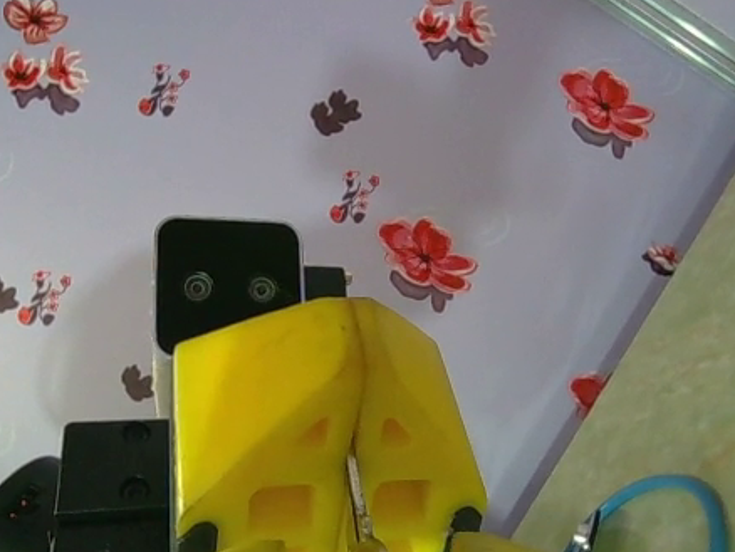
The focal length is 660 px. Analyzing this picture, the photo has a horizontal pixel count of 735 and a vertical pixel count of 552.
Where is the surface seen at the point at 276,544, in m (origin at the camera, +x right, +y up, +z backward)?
(-0.012, -0.036, -0.085)

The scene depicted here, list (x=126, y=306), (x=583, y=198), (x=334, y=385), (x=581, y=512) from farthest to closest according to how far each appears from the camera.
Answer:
1. (x=583, y=198)
2. (x=126, y=306)
3. (x=581, y=512)
4. (x=334, y=385)

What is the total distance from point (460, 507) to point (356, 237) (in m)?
0.64

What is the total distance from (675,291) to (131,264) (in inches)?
22.31

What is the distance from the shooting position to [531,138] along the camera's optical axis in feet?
2.50

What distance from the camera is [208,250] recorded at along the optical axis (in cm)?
18.6

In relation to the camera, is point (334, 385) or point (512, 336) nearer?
point (334, 385)

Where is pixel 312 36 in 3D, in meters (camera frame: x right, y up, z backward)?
(-0.063, 0.274, -0.761)

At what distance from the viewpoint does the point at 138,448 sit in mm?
152

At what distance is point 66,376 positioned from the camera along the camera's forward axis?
69.4 cm

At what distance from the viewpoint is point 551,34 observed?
0.78 meters

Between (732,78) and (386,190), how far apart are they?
1.386 feet

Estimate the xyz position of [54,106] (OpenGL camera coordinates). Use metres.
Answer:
(-0.348, 0.188, -0.728)

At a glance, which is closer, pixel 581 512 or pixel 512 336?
pixel 581 512

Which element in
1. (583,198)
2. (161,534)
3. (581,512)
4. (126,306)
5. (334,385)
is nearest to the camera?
(334,385)

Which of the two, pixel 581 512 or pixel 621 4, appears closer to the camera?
pixel 581 512

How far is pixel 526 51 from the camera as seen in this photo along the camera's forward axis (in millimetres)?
773

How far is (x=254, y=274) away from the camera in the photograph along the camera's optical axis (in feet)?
0.62

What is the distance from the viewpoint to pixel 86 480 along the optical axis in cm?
14.4

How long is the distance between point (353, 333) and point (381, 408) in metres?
0.01

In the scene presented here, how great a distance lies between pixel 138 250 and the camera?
0.72 meters

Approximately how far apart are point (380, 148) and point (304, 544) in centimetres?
68.0

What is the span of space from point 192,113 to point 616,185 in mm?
491
